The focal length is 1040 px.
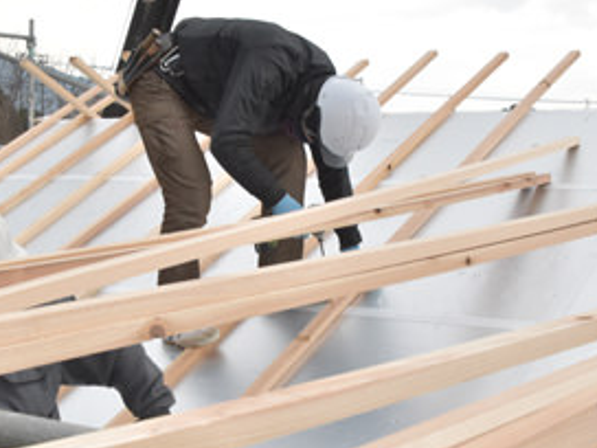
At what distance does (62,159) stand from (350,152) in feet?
8.93

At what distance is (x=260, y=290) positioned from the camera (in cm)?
246

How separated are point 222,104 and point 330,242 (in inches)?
44.5

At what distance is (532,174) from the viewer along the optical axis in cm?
469

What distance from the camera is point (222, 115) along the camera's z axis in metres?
4.10

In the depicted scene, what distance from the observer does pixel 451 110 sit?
5.62 meters

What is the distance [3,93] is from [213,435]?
20.0m

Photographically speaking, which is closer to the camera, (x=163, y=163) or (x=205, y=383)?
(x=205, y=383)

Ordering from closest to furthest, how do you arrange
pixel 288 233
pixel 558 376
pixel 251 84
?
pixel 558 376
pixel 288 233
pixel 251 84

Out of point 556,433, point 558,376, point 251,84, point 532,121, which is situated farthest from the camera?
point 532,121

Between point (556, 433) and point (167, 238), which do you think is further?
point (167, 238)

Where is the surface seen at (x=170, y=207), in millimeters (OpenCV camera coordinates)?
(-559, -71, 4502)

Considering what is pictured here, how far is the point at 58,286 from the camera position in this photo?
259 cm

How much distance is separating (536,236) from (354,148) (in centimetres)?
104

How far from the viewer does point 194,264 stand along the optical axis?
410cm

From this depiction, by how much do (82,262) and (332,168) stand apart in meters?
1.48

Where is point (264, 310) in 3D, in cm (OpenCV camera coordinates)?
(-8, 20, 244)

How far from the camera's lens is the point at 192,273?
4.10 metres

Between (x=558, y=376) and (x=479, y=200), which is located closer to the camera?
(x=558, y=376)

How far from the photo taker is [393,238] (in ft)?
14.5

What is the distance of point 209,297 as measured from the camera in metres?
2.34

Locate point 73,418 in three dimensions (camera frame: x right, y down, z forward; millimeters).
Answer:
(-820, 708, 3728)

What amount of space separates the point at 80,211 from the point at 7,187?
1.00 meters
